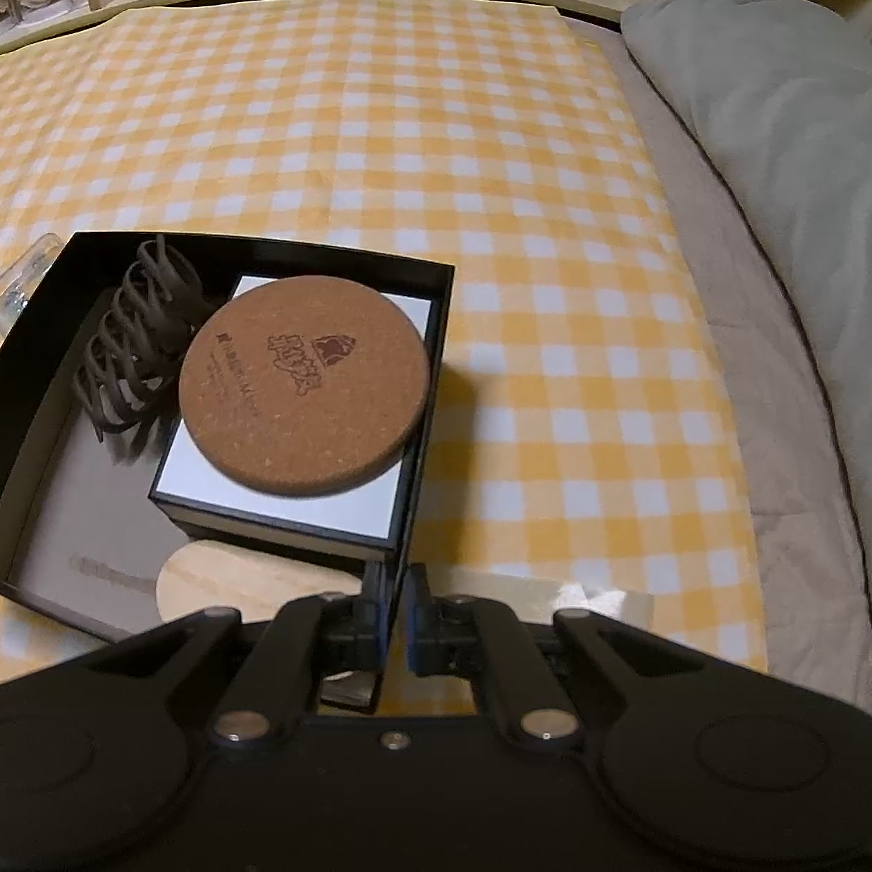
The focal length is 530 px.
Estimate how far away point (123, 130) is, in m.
0.333
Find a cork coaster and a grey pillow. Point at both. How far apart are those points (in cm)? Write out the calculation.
Cork coaster: at (304, 380), depth ≈ 19.0 cm
Grey pillow: at (766, 119), depth ≈ 28.0 cm
Gap across the image ≈ 40.2 cm
Depth gap = 28.0 - 19.0 = 9.0 cm
Straight-line distance = √(gap across the image² + depth gap²) = √(40.2² + 9.0²) = 41.2 cm
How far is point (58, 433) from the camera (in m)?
0.236
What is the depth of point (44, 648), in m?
0.188
